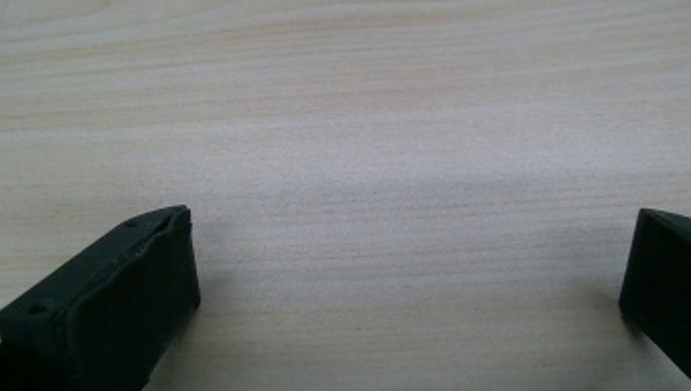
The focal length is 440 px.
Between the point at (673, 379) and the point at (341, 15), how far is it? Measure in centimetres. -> The distance is about 12.8 cm.
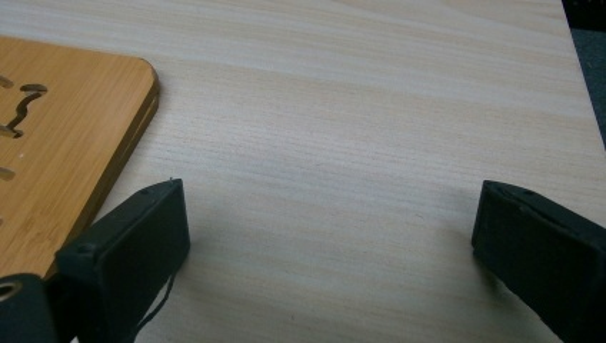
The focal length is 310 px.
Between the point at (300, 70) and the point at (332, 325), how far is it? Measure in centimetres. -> The distance is about 9.8 cm.
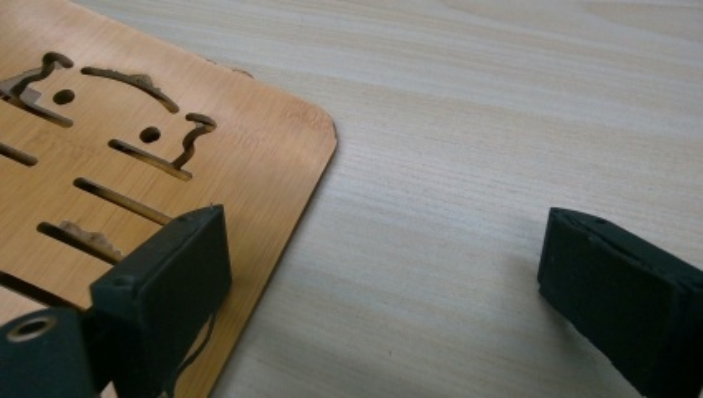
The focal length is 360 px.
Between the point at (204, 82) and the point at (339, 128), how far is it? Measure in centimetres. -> The distance is about 5.0 cm.
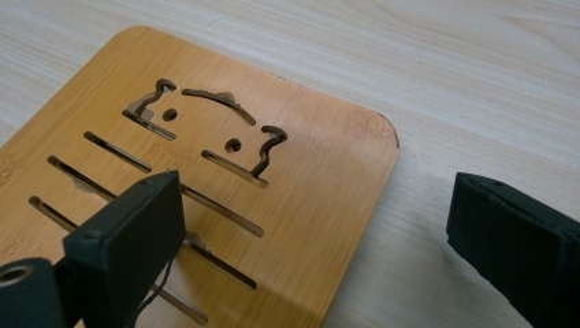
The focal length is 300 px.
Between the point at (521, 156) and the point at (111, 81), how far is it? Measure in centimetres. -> The distance is about 17.7 cm.
